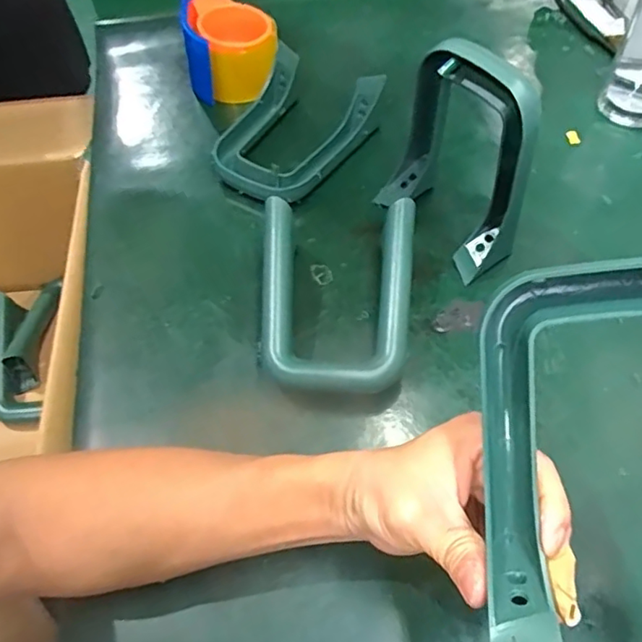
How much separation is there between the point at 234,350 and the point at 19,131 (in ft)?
1.336

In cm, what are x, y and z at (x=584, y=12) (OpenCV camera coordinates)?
(33.0, -38.7, 70.6)

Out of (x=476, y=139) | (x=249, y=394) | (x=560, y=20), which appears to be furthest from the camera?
(x=560, y=20)

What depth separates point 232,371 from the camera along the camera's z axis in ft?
1.449

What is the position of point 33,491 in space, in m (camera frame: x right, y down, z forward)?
(-0.159, 0.094, 0.311)

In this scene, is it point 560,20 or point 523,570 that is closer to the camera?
point 523,570

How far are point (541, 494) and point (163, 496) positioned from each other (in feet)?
0.656

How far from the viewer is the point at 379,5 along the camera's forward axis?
73.1 centimetres

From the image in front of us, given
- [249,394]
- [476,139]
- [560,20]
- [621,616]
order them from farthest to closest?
[560,20], [476,139], [249,394], [621,616]

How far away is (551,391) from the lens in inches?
16.60

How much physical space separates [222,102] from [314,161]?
0.172m

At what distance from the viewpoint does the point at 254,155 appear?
22.61 inches

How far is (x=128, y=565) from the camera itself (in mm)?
317

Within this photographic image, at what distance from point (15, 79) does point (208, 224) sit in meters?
0.671

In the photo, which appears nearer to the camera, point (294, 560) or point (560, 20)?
point (294, 560)

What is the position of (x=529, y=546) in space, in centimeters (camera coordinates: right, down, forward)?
(9.1, 9.9, 24.7)

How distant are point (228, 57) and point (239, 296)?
0.284m

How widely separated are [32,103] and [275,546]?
661 mm

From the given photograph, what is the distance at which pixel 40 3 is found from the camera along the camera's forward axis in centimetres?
77.4

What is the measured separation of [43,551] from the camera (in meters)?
0.308

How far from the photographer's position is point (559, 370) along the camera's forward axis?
43.0 centimetres

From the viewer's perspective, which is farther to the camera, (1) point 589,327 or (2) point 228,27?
(2) point 228,27

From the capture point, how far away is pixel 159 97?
2.126ft
